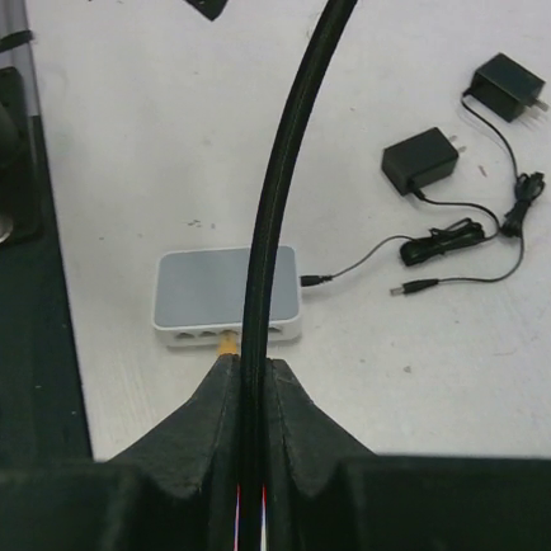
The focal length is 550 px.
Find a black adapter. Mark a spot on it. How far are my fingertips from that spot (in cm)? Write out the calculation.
Where the fingertips would meet: pixel (251, 371), depth ≈ 14.9 cm
Black adapter: pixel (507, 88), depth ≈ 45.1 cm
Forward = object depth - fingertip depth = 45.1 - 14.9 = 30.2 cm
Right of the fingertips ≈ 20.5 cm
Down from the fingertips ≈ -19.6 cm
Total distance = √(forward² + right² + down²) = √(30.2² + 20.5² + (-19.6)²) = 41.4 cm
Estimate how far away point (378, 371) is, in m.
0.381
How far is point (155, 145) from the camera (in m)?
0.482
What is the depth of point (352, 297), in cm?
40.6
